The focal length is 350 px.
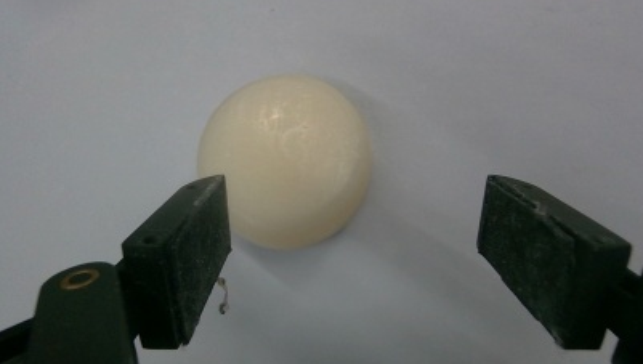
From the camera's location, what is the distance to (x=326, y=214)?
0.386ft

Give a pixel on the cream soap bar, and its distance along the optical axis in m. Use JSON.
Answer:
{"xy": [284, 159], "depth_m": 0.121}

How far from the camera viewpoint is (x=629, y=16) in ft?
0.484

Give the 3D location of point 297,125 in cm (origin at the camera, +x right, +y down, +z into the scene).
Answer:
(-0.8, -2.0, 12.4)

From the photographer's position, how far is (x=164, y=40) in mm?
191

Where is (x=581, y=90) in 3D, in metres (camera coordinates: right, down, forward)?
(0.109, -0.038, 0.143)

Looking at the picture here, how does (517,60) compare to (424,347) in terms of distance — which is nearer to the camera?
(424,347)

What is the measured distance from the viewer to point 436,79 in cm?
15.6

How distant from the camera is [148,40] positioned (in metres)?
0.193

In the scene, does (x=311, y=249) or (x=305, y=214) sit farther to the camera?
(x=311, y=249)

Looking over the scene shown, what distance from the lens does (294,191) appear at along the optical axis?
0.118 metres

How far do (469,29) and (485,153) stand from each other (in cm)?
6.1

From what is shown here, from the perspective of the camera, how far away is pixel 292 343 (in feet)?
0.449

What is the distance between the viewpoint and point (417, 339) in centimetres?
12.9

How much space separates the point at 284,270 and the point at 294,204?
4.0 centimetres

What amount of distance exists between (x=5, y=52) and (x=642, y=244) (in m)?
0.336

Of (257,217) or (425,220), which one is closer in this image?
(257,217)

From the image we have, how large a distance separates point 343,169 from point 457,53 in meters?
0.086
